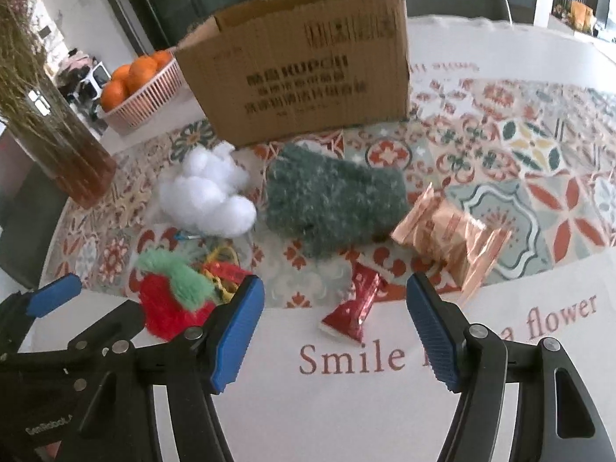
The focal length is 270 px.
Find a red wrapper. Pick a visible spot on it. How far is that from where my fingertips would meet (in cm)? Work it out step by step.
Where the fingertips would meet: pixel (335, 282), depth ≈ 12.9 cm
Red wrapper: pixel (354, 312), depth ≈ 18.5 cm
Forward = object depth - fingertip depth = 18.5 - 12.9 = 5.6 cm
Right of the fingertips ≈ 1.4 cm
Down from the fingertips ≈ 3.9 cm
Total distance = √(forward² + right² + down²) = √(5.6² + 1.4² + 3.9²) = 7.0 cm
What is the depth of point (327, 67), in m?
0.240
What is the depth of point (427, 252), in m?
0.200
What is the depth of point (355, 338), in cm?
18.3
